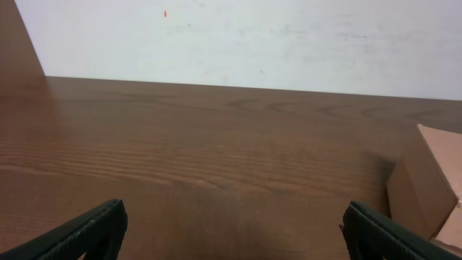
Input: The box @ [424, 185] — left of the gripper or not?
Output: No.
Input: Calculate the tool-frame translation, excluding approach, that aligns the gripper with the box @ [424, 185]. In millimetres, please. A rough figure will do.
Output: You'd move 185 mm to the right and 73 mm down.
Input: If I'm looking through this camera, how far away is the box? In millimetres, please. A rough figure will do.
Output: That's 223 mm.
